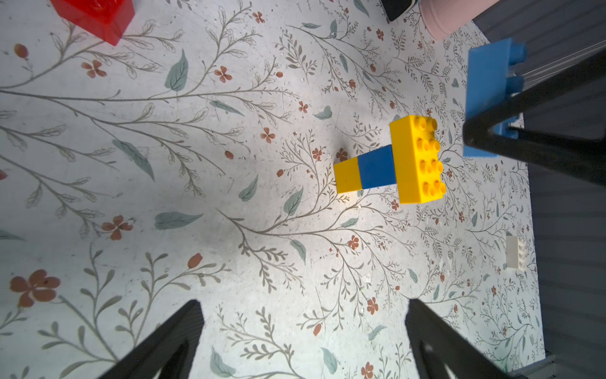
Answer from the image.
[request] Hit the yellow brick @ x=415, y=146 sideways toward the nearest side edge of the frame. Which way is that, left or right? Return JSON.
[reply] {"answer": "right"}
[request] Suppose you trimmed away the right half of the picture. Would most of the yellow brick @ x=415, y=146 remain? Return JSON.
[reply] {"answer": "no"}
